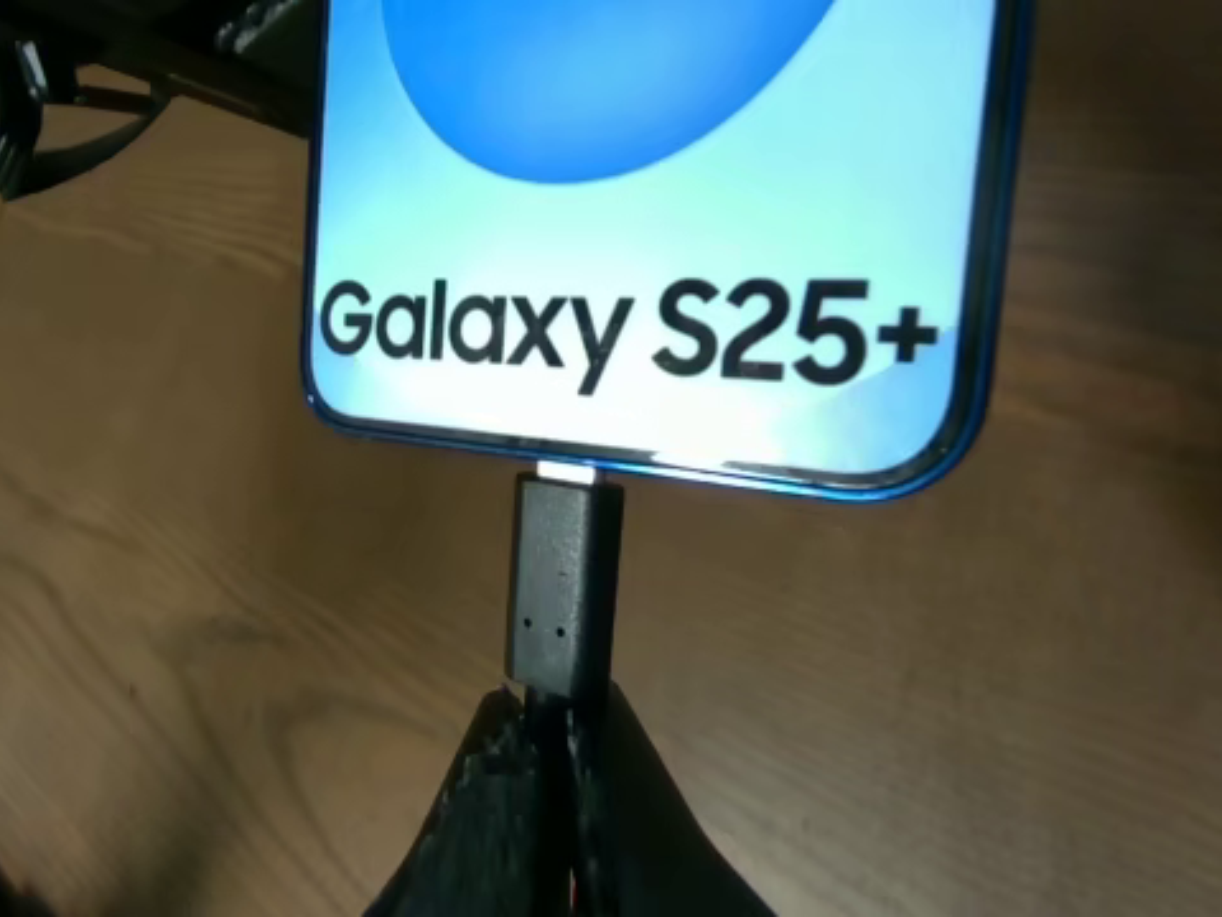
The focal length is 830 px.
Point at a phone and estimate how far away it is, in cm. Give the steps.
Location: (658, 207)
Endpoints: (308, 224), (1003, 252)
Span in the image = sqrt((1003 - 308)^2 + (252 - 224)^2) = 696 px
Actual span ≈ 6.9 cm
Distance from the camera = focal length * actual span / span in the image = 830 * 6.9 / 696 = 8.2 cm
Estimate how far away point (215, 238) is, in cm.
54.5
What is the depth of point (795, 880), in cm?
25.6
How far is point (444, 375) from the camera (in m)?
0.086
